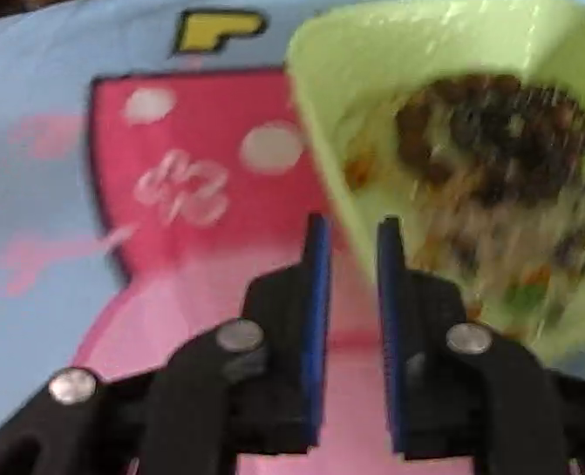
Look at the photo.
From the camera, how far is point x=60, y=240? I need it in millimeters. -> Estimated at 220 mm.
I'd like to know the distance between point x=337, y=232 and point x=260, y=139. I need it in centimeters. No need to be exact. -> Roughly 6 cm.
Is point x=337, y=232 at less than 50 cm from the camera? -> Yes.
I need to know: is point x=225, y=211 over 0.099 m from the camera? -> Yes.
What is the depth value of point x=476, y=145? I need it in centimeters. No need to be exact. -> 22 cm or so.
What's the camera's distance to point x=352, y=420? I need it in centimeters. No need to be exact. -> It's roughly 18 cm from the lens.
